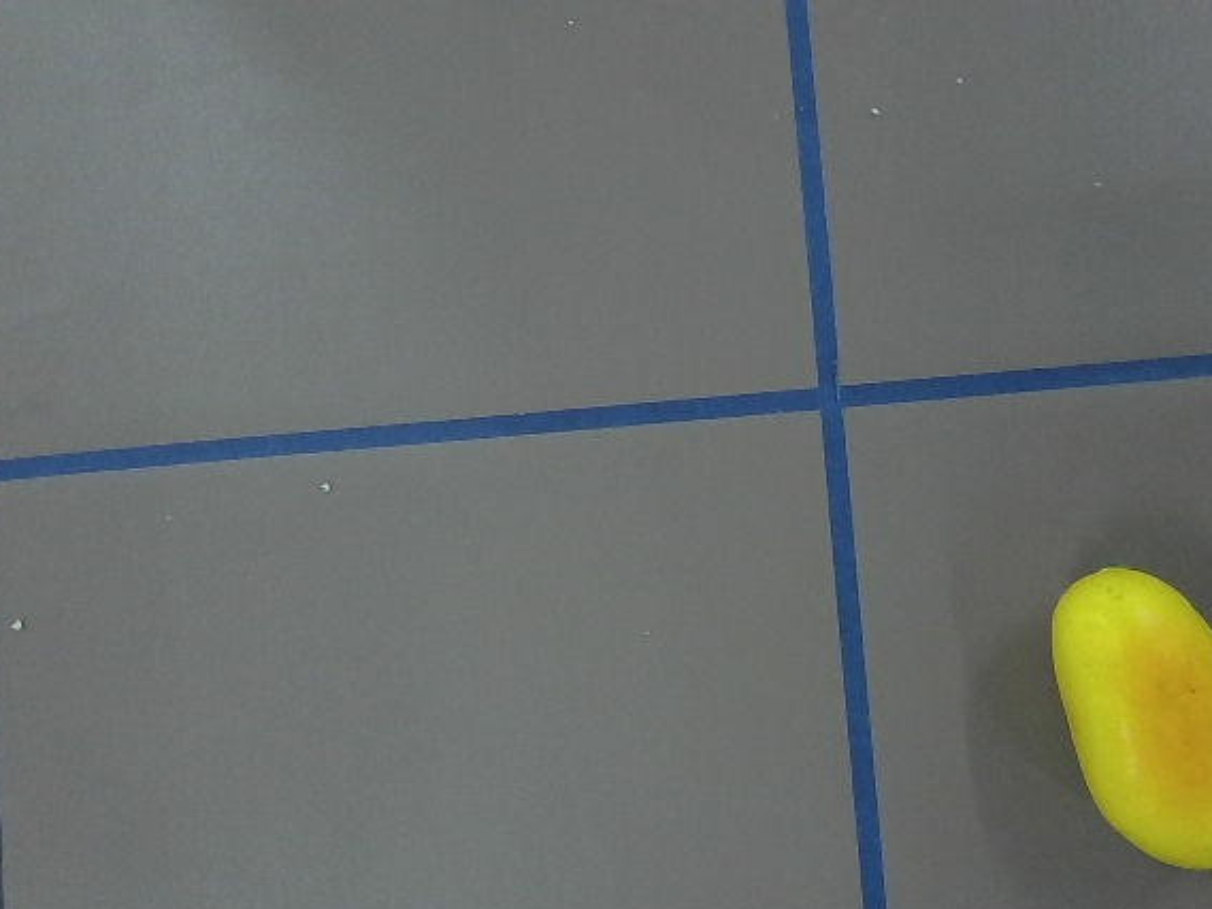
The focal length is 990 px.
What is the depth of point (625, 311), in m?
0.442
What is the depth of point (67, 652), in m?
0.452
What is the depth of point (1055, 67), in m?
0.434
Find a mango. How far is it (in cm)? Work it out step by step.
Pixel: (1153, 718)
Edge pixels: (1122, 566), (1182, 867)
Size in pixels = sqrt((1182 - 1122)**2 + (867 - 566)**2) = 307 px
Real size ~ 11.5 cm
Distance from the camera = focal length * real size / size in pixels = 990 * 11.5 / 307 = 37.1 cm
